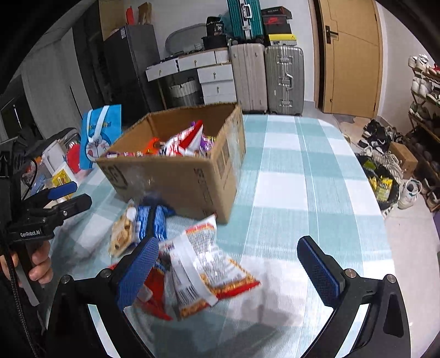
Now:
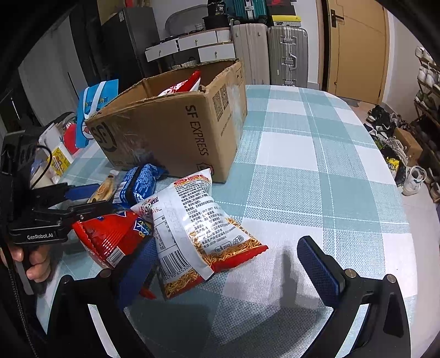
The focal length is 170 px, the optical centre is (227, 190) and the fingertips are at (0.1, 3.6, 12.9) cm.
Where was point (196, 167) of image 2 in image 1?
[202, 211]
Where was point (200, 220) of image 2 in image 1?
[208, 263]
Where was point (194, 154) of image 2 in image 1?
[200, 202]
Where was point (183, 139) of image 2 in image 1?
[191, 190]
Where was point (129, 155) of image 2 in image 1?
[140, 194]
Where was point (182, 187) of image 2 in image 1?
[192, 236]
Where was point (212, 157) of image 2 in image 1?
[216, 206]
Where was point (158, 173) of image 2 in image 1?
[168, 212]
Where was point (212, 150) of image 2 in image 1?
[216, 201]
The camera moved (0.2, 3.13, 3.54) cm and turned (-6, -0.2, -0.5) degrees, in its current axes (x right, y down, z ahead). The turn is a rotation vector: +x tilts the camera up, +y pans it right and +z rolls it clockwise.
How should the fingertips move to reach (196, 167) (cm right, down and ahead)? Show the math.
Same point in image 1: (202, 211)
Lens distortion: small
Corrected for the turn = (202, 211) rotated by (6, 0.2, 0.5) degrees = (203, 193)
Parallax in y = 193 - 167 = 26 px
Pixels from centre = 193 - 190 = 3 px
Depth = (focal length * move down - pixels from centre * move ahead) / parallax = (170 * 3.13 - 3 * 3.54) / 26 = (532.1 - 10.62) / 26 = 521.48 / 26 = 20.1 cm
Right of the camera = (x - centre x) * depth / focal length = (196 - 227) * 20.1 / 170 = -3.7 cm
Down from the camera = (y - centre y) * depth / focal length = (167 - 190) * 20.1 / 170 = -2.7 cm
From the fingertips = (right, down, depth) - fingertips = (-3.7, -2.7, 20.1) - (0.1, 3.6, 12.9) = (-3.8, -6.3, 7.2) cm
Is that point where the fingertips would close? no
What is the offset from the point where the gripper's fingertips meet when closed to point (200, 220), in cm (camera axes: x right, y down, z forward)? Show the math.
Same point in image 1: (208, 263)
Lens distortion: too large to triangulate
Depth by eye: about 12.1 cm
Right of the camera = (x - centre x) * depth / focal length = (200 - 227) * 12.1 / 170 = -1.9 cm
Down from the camera = (y - centre y) * depth / focal length = (220 - 190) * 12.1 / 170 = 2.1 cm
From the fingertips = (right, down, depth) - fingertips = (-1.9, 2.1, 12.1) - (0.1, 3.6, 12.9) = (-2.0, -1.5, -0.8) cm
Is that point where the fingertips would close? maybe
